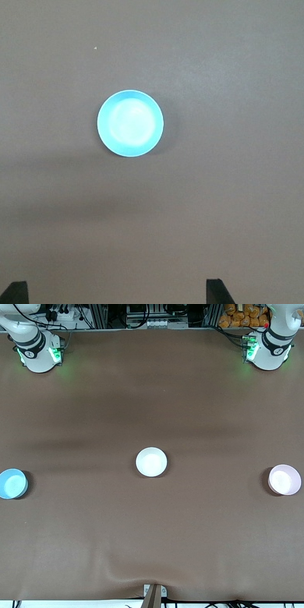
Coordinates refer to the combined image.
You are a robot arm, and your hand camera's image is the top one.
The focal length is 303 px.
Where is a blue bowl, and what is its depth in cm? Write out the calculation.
Location: (130, 123)
Edge pixels: (97, 123), (164, 123)
Size in pixels = 164 − 97 = 67 px
Physical size ≈ 12.5 cm
Distance = focal length × physical size ÷ size in pixels = 303 × 12.5 ÷ 67 = 56.5 cm
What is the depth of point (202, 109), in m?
0.58
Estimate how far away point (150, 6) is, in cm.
54.1
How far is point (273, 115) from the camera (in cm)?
57.1
